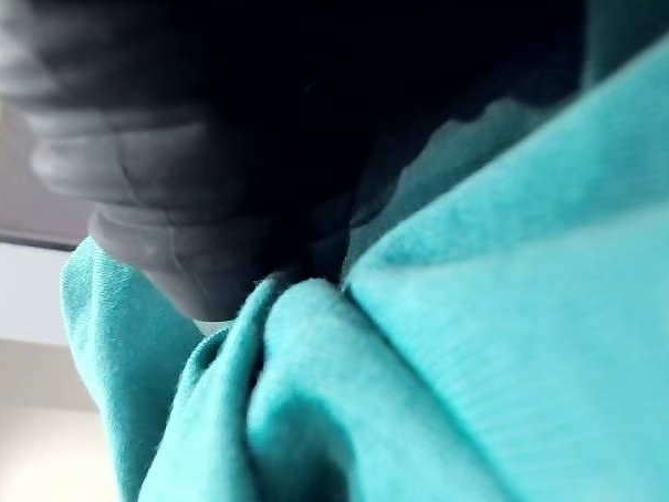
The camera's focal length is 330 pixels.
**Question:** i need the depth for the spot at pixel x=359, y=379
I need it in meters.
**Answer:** The camera is 0.052 meters from the spot at pixel x=359, y=379.

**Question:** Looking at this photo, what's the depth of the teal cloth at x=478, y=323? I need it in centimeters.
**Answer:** Estimated at 5.0 centimeters.

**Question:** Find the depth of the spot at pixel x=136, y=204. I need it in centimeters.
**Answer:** That's 7.5 centimeters.

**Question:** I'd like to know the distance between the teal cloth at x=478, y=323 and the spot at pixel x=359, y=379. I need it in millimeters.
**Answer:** About 20 millimeters, straight-line.

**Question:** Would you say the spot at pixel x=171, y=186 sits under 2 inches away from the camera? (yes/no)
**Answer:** no

